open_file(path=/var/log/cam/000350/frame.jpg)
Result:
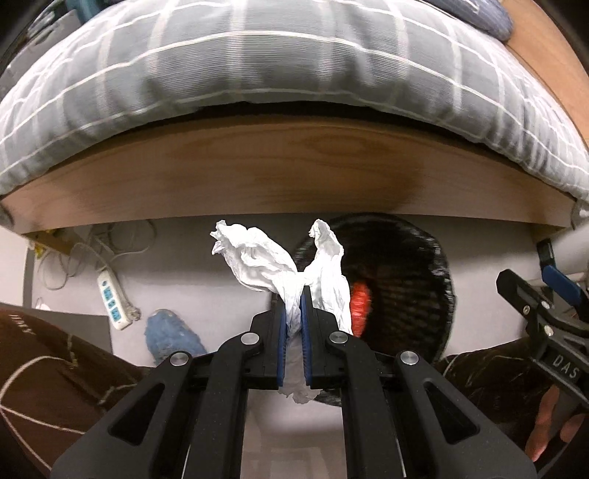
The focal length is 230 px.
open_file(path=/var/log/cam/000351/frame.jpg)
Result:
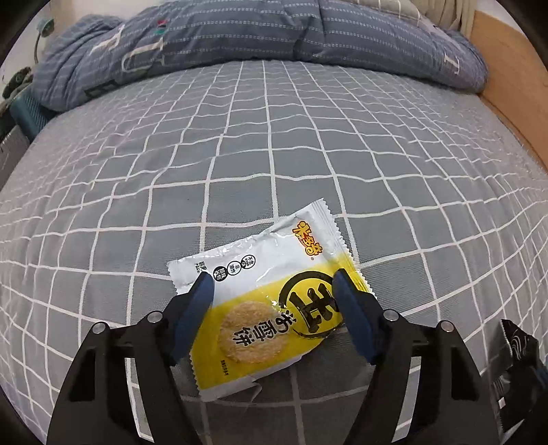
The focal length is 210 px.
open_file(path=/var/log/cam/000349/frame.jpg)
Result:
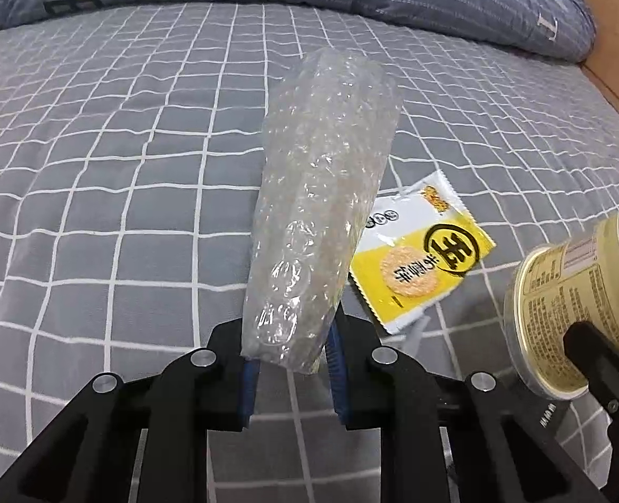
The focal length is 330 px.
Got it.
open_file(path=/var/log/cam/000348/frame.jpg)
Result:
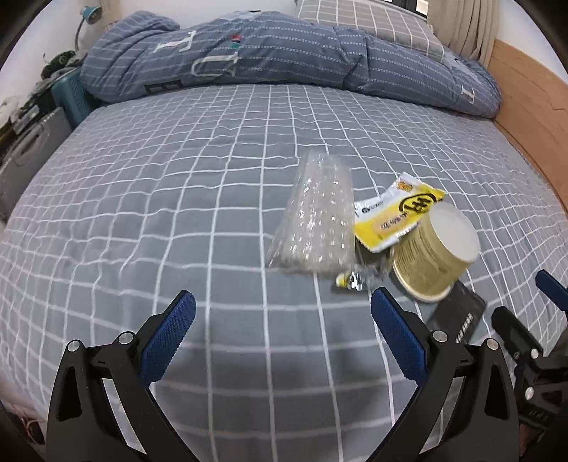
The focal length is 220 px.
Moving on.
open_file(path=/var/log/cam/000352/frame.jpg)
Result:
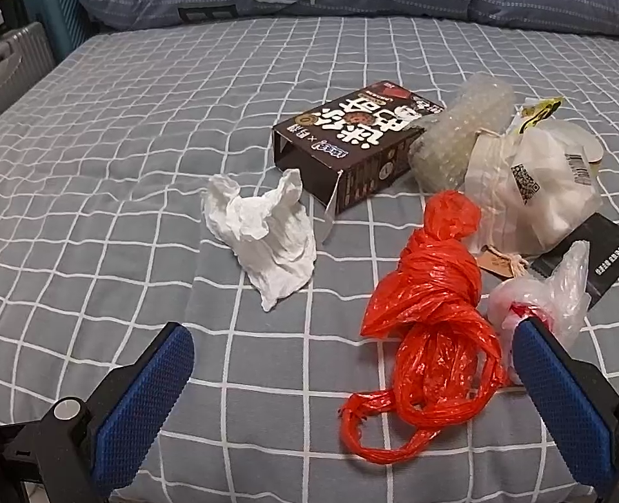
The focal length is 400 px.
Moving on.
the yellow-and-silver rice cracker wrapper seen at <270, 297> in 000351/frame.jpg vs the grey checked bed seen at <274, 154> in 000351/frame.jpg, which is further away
The grey checked bed
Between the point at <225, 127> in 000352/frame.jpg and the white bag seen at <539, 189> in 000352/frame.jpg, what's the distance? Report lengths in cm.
Approximately 34.3 centimeters
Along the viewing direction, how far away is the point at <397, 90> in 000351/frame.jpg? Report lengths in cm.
Approximately 33.9 centimeters
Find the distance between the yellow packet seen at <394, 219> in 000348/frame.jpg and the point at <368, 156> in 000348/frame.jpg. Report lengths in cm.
Approximately 16.7 centimeters
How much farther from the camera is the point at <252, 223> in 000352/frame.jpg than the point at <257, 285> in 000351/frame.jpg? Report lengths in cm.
15.3 centimeters
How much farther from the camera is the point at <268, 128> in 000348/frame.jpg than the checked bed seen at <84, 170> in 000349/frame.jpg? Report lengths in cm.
16.7 centimeters
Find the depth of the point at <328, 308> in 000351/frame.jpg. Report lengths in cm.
Approximately 9.8 centimeters
